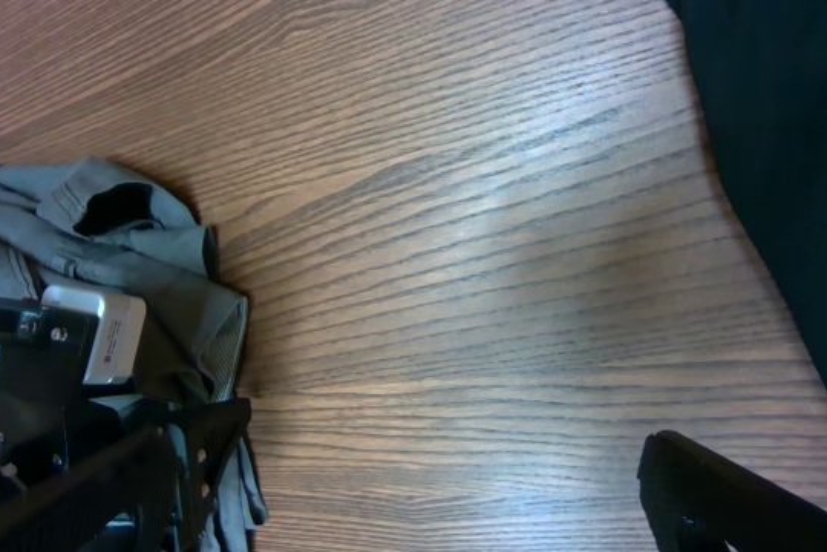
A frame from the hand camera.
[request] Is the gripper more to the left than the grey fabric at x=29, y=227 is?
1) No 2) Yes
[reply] 1
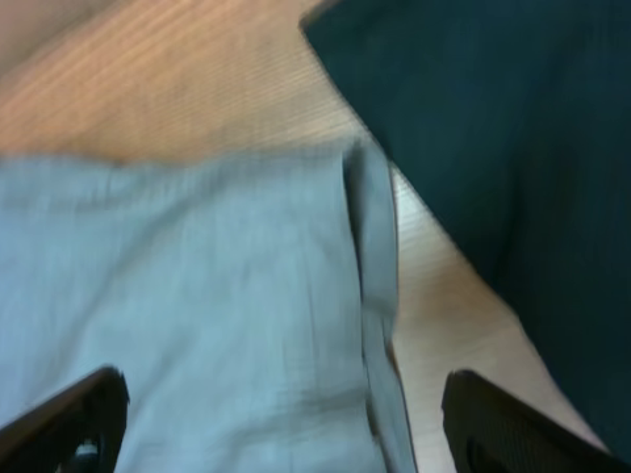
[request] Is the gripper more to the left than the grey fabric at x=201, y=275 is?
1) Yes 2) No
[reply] 2
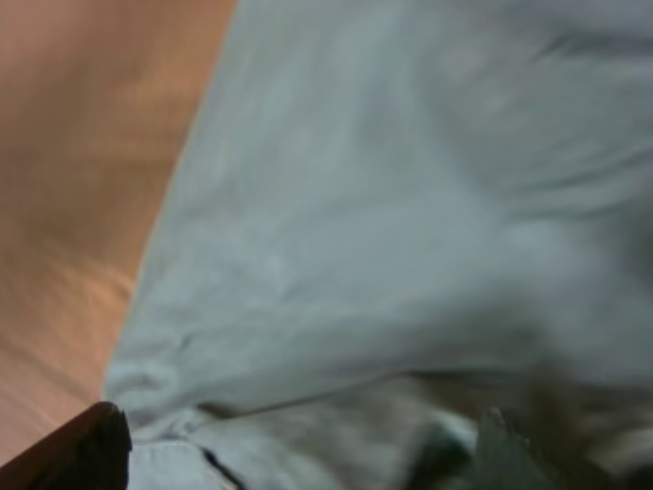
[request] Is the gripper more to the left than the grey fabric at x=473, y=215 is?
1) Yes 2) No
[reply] 1
